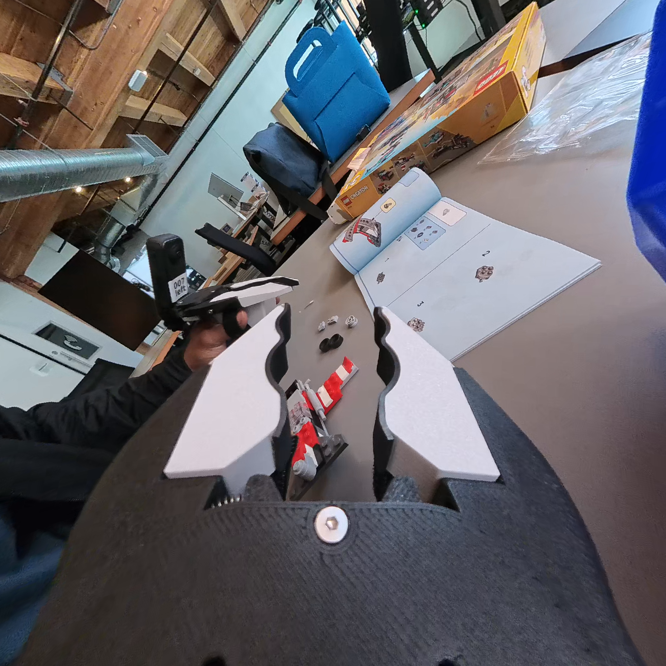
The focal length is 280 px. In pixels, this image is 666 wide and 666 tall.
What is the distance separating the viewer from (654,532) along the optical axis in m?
0.087

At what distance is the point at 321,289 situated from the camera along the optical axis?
404 millimetres

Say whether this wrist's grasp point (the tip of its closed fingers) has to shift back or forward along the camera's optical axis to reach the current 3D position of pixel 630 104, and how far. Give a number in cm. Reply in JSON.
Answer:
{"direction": "forward", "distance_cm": 3.5}

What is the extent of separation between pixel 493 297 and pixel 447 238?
95 millimetres

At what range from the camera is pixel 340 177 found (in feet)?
3.262

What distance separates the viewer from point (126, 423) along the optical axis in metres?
0.369

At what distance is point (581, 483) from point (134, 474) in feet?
0.474

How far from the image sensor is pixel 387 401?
0.081 metres

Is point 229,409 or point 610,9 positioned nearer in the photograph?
point 229,409

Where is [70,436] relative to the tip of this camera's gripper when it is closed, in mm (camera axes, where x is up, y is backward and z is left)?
(-144, -196, 326)

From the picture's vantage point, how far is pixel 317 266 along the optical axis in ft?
1.547

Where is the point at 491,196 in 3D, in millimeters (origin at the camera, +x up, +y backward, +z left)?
(122, -248, -141)

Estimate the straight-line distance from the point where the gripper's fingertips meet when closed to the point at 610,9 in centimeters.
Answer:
46.0

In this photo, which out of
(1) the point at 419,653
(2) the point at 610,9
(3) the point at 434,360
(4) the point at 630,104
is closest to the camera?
(1) the point at 419,653

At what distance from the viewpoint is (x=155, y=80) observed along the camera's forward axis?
14.759ft

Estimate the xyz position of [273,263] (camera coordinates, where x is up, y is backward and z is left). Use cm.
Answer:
(43.7, -174.9, 37.4)

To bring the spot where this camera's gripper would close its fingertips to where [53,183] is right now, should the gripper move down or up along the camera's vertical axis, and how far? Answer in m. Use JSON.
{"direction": "up", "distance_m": 1.688}

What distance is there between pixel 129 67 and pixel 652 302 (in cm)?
539.1

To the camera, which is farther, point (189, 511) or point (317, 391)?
point (317, 391)

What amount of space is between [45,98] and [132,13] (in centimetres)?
139.6

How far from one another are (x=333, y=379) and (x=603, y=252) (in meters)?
0.188

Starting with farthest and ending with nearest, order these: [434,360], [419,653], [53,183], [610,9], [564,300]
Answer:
[53,183]
[610,9]
[564,300]
[434,360]
[419,653]

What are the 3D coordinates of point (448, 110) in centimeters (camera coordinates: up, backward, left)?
(25.7, -32.2, -13.3)

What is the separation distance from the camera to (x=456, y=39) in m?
2.951

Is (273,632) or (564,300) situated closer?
(273,632)

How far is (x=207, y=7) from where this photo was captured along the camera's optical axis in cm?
436.4

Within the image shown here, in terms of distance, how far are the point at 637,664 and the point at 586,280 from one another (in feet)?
0.515
